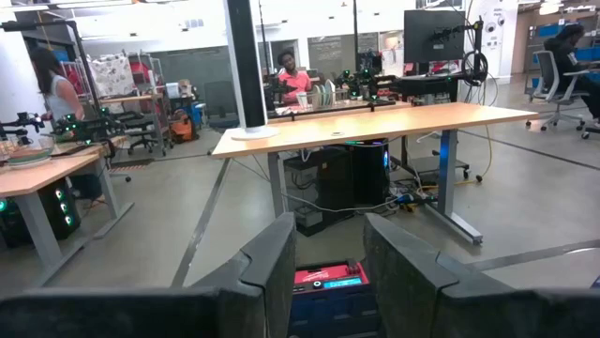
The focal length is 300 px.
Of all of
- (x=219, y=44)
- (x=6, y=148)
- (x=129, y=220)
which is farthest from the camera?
(x=219, y=44)

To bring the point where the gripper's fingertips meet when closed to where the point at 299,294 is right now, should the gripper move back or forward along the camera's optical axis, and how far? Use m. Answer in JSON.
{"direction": "forward", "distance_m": 0.953}

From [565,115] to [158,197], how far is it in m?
4.955

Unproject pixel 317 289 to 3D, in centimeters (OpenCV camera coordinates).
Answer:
(5.1, 41.5, 107.4)

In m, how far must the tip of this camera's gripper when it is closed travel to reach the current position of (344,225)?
2.170

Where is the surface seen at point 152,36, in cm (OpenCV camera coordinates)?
(-218.0, -196.9, 436.2)

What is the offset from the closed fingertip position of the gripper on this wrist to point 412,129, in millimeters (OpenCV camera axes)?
(567, -245, 1480)

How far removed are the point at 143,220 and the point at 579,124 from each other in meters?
5.226

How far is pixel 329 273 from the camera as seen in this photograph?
1.145 meters

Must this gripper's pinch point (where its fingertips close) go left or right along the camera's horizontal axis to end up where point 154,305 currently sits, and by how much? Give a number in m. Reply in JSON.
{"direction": "left", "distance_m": 0.028}

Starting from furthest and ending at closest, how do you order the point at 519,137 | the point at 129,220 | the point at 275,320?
the point at 519,137, the point at 129,220, the point at 275,320

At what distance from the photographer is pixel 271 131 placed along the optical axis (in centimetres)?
180.0

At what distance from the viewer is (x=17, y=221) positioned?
7.570ft

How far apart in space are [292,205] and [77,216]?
1.914m

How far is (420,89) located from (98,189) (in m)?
3.040

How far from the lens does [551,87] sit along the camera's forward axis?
3367 mm

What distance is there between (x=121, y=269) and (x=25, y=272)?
648 mm

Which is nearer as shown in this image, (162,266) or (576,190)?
(162,266)

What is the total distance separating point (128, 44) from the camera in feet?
14.383

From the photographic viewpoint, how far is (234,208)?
106.96 inches

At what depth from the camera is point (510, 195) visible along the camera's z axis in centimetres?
239.6

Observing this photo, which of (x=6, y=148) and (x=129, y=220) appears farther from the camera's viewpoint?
(x=129, y=220)

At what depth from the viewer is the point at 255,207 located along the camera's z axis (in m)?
2.689

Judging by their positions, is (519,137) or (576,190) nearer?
(576,190)

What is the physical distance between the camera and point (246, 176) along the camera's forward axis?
349.6cm

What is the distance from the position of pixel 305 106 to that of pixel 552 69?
116.68 inches

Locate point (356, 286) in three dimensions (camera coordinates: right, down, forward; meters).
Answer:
(0.192, 0.408, 1.080)
